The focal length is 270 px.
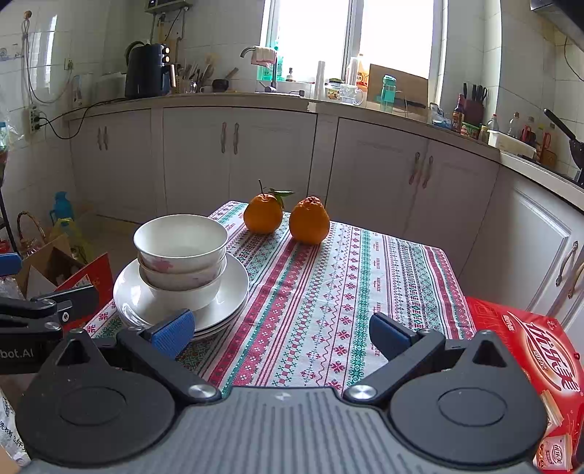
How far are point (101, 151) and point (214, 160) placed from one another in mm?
808

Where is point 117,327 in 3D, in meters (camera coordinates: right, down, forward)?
(-0.223, 0.105, 0.308)

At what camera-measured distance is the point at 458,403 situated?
43 mm

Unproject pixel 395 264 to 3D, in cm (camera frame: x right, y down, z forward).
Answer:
(22.9, 2.8, 52.3)

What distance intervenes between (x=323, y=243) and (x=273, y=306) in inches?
8.72

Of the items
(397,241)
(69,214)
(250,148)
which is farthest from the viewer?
(69,214)

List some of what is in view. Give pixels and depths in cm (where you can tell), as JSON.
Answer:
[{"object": "patterned cloth", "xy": [328, 292], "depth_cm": 42.9}, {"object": "red box", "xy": [529, 364]}]

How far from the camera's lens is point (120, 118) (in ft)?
3.85

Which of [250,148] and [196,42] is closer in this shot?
[250,148]

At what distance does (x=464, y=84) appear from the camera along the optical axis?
3.485ft

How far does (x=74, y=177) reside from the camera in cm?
144.4

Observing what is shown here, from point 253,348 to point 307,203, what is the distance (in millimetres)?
298

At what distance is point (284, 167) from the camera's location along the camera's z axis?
3.798ft

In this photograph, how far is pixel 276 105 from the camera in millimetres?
1003

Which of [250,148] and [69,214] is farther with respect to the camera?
[69,214]

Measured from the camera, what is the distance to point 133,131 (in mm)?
1204

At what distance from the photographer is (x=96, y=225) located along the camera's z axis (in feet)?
5.05

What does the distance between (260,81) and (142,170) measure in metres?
0.86
